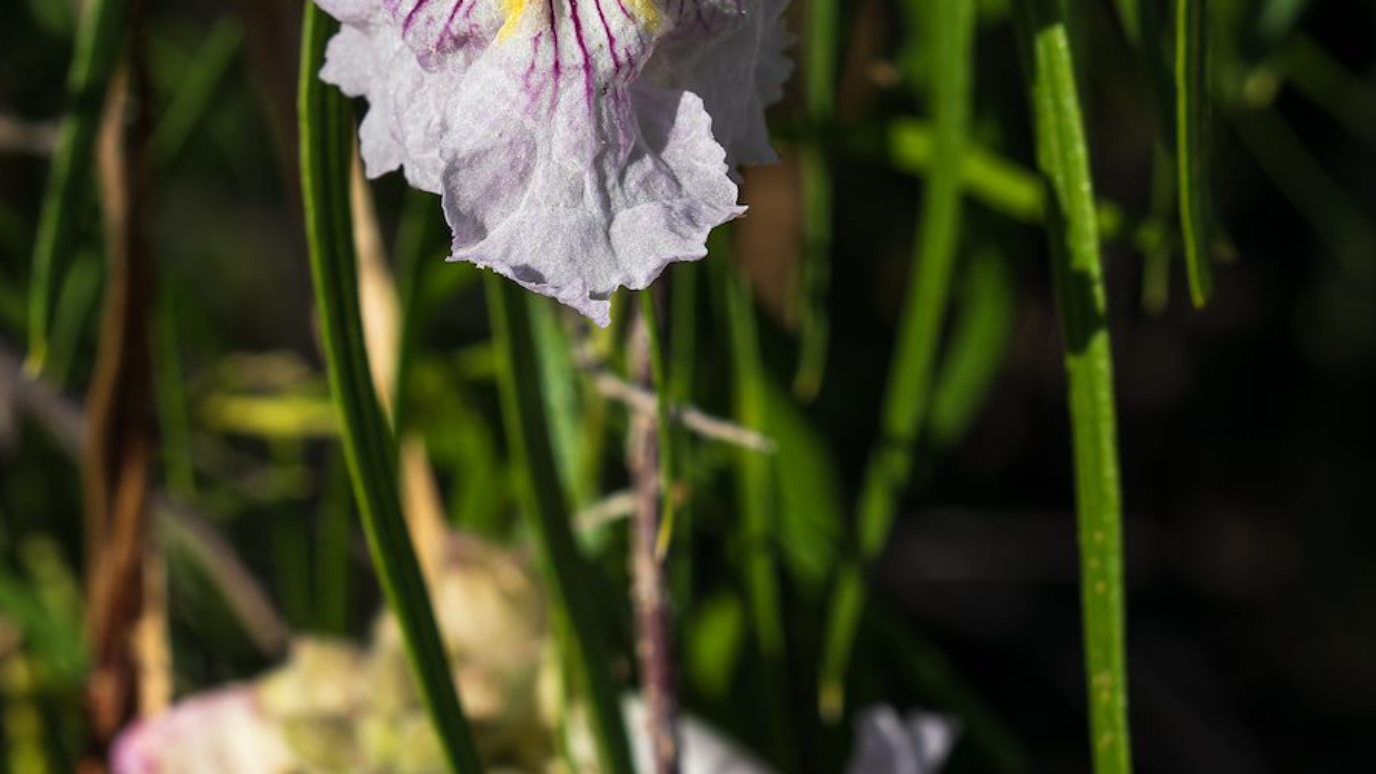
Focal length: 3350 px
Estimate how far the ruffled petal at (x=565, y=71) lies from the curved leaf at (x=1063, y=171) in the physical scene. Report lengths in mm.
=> 21 mm
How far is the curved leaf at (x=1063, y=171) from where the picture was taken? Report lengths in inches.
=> 5.4 in
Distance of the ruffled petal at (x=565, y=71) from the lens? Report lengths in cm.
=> 13.3 cm
